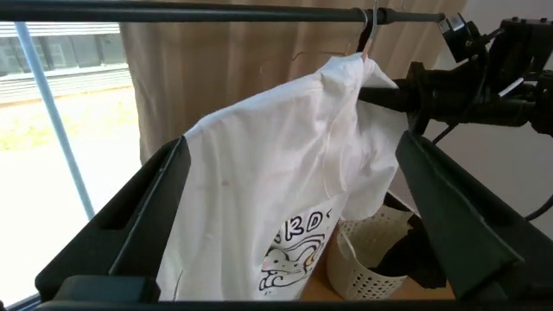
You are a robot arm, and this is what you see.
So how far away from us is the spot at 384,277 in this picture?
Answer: Approximately 1097 mm
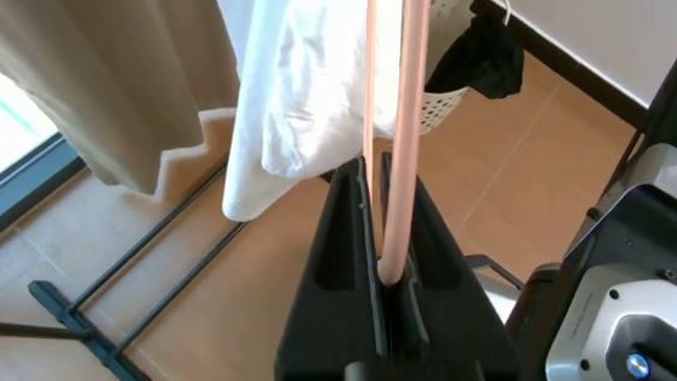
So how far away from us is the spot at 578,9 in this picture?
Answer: Approximately 1329 mm
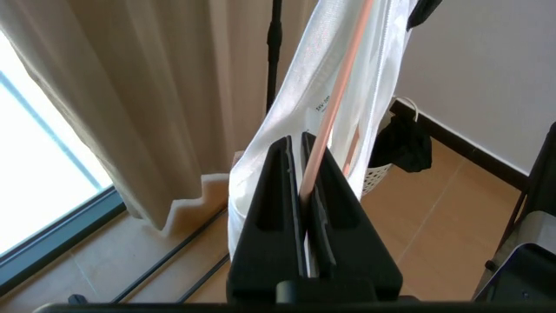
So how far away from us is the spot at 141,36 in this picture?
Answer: Approximately 620 mm
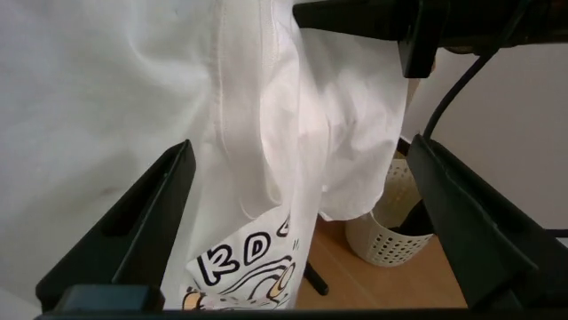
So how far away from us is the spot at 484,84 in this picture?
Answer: Approximately 1255 mm
